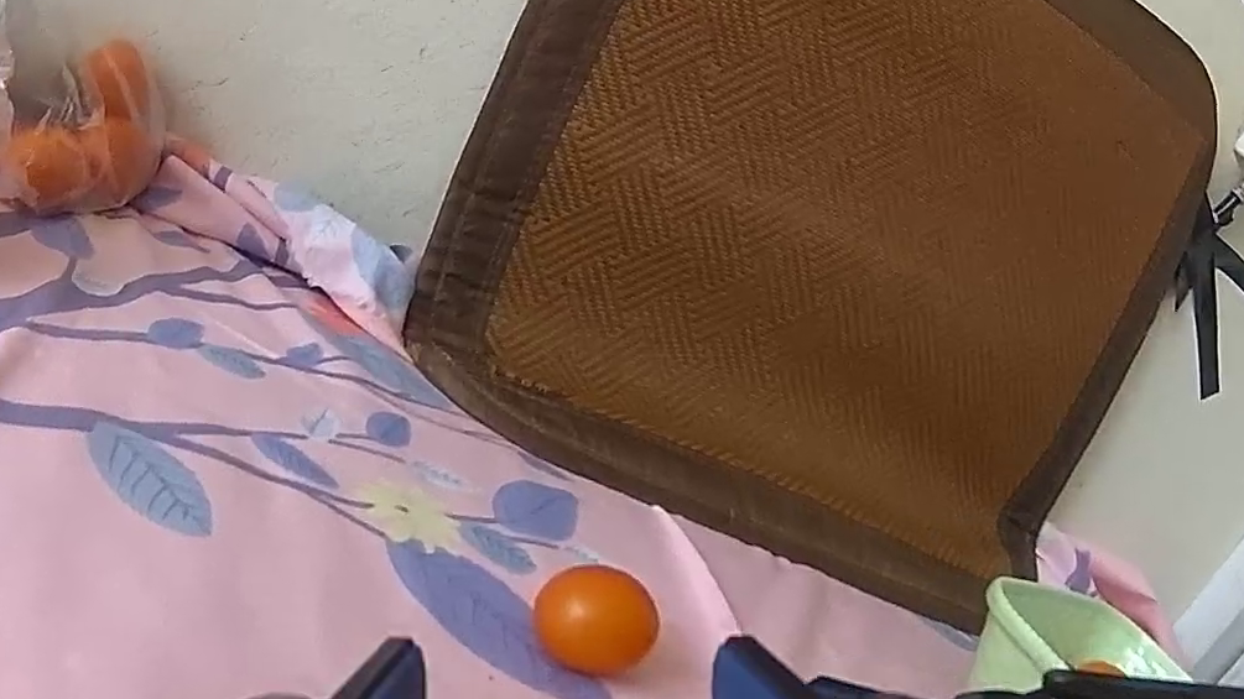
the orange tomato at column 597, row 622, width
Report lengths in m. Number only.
0.033
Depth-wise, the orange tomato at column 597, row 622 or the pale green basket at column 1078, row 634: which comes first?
orange tomato
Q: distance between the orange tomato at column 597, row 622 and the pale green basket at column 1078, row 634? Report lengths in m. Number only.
0.282
